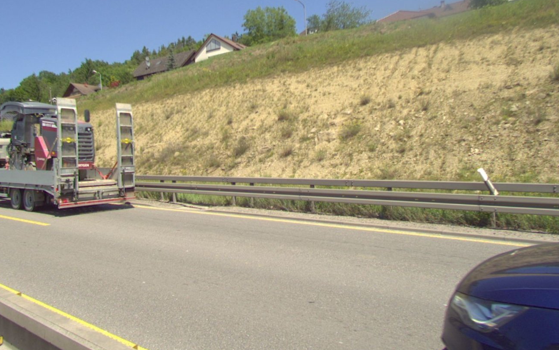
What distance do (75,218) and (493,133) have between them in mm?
12545

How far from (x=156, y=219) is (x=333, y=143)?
866cm

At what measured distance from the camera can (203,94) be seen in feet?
95.0

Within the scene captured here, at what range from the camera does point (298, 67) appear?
25.9 metres

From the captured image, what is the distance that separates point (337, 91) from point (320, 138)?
429 centimetres

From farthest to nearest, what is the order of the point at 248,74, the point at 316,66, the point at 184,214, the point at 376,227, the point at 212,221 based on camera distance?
1. the point at 248,74
2. the point at 316,66
3. the point at 184,214
4. the point at 212,221
5. the point at 376,227

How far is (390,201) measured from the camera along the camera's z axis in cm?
961

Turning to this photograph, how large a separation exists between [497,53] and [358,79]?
577 centimetres

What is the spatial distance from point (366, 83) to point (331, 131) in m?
4.17

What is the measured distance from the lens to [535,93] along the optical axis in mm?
15128

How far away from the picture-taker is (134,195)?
469 inches

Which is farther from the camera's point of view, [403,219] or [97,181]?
[97,181]

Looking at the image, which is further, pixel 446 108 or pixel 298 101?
pixel 298 101

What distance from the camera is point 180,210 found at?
1322cm

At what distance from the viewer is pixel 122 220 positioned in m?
10.9

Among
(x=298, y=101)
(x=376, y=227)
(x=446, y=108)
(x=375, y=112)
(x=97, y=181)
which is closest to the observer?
(x=376, y=227)

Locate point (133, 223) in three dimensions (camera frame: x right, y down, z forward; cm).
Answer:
(-351, 113, 1008)

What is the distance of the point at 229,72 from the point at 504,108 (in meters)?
19.1

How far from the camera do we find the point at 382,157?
15172 millimetres

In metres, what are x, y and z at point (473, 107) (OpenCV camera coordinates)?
(6.67, -2.30, 15.70)

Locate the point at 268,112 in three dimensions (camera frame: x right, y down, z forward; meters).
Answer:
(-0.62, -3.12, 22.11)

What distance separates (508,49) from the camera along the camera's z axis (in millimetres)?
18299

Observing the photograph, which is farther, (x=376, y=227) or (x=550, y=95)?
(x=550, y=95)
